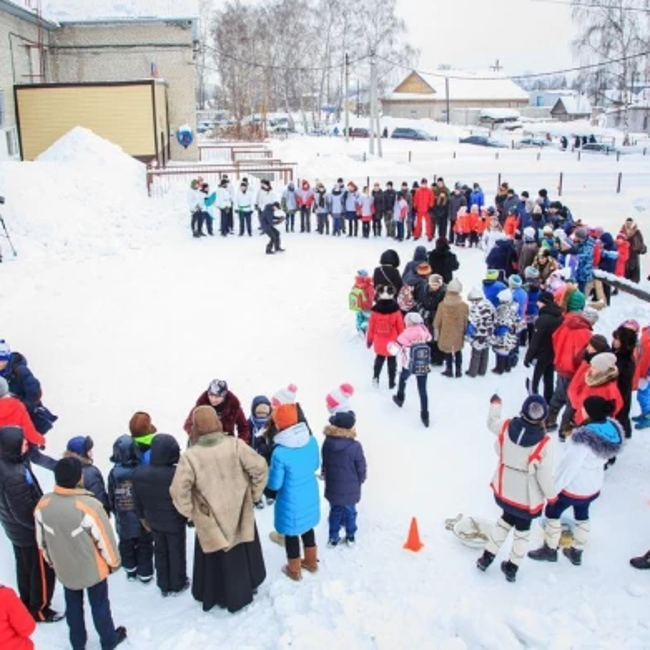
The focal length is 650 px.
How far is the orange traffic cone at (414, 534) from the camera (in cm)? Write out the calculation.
Edge pixels: (416, 517), (406, 550)
True size: about 27.5 cm
Size in the image = sqrt((416 - 406)^2 + (550 - 517)^2) = 34 px
Depth = focal length * true size / size in the image = 650 * 27.5 / 34 = 525.7 cm
